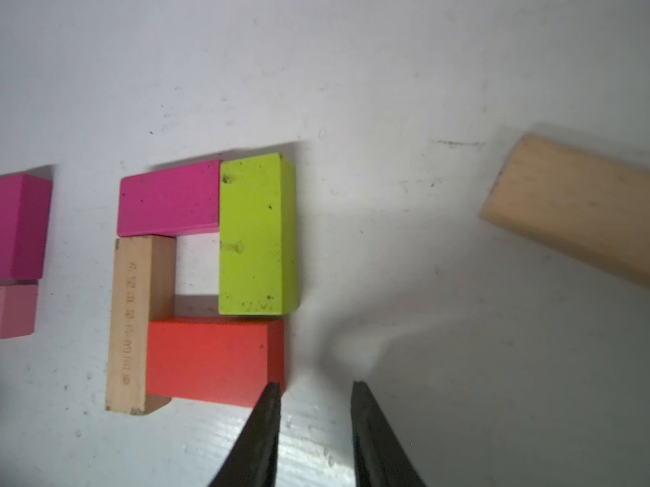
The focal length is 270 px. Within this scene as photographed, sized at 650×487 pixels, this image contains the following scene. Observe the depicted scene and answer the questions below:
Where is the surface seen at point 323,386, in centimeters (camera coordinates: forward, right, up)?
(11.1, -0.1, -5.4)

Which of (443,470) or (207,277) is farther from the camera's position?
(207,277)

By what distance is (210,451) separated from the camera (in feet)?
0.402

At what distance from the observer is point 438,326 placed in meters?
0.101

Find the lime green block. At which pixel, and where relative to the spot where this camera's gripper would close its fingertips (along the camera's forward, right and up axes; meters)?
(256, 236), offset (0.013, -0.024, 0.052)

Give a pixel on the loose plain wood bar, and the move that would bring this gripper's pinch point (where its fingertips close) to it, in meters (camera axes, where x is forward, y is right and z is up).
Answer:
[602, 218], offset (-0.015, 0.082, 0.056)

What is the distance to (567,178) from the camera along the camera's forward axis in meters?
0.084

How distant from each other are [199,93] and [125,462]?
0.590ft

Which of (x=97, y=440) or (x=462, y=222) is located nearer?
(x=462, y=222)

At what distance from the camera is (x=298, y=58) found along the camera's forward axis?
12.8 centimetres

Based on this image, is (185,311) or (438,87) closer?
(438,87)

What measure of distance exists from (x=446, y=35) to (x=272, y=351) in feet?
0.447

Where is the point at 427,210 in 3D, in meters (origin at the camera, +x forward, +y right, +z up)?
(0.106, 0.039, 0.012)

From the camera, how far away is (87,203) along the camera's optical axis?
0.159 m

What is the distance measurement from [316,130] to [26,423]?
0.229 metres

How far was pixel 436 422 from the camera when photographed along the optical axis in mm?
98

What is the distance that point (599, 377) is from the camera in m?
0.088

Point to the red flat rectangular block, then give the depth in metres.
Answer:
[213, 363], 0.110 metres

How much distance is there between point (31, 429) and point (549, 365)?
260 millimetres

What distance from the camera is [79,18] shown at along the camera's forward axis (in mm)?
180
